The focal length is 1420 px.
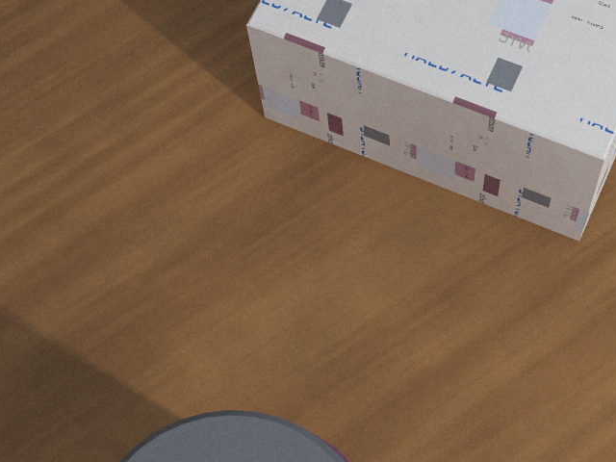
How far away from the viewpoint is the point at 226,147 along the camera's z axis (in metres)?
0.547

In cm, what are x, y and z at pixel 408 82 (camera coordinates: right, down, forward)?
(3.3, -5.0, 47.2)

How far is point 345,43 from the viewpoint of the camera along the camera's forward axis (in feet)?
1.572

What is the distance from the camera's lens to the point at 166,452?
0.370 m

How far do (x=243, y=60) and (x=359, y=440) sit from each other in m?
0.160

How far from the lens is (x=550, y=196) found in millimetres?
500

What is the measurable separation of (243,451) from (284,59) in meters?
0.174

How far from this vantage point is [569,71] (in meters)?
0.470

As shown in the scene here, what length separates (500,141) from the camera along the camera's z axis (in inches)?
18.83

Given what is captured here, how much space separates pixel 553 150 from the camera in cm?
46.7

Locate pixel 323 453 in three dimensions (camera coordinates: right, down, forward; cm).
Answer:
(0.4, 5.8, 36.7)

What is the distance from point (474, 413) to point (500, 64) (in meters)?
0.124

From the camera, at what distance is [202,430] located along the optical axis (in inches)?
14.61

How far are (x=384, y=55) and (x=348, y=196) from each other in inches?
2.99

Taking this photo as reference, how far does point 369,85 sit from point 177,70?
106 mm

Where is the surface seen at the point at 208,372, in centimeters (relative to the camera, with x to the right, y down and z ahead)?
(-3.6, 5.2, 51.3)

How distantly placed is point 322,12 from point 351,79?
25mm

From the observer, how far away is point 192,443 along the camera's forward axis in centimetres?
37.0
